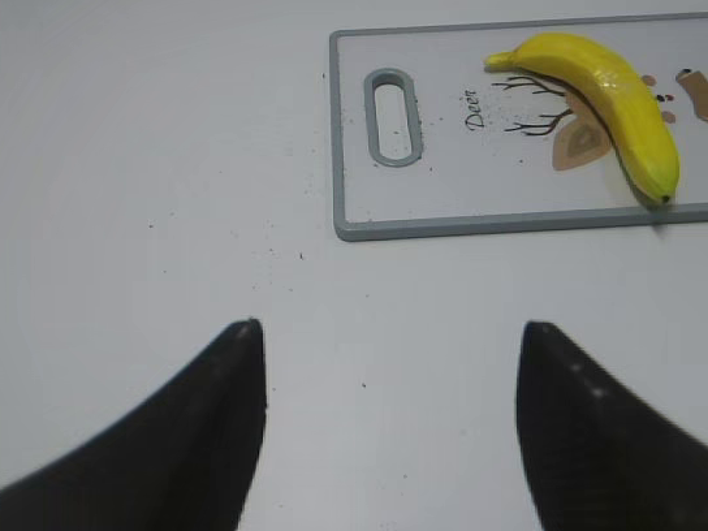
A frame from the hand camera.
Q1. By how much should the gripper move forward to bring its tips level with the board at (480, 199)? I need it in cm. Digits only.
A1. 30.6

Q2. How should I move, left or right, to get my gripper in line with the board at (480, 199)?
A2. right

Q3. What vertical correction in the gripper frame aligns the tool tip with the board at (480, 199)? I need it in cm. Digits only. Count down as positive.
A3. 8.0

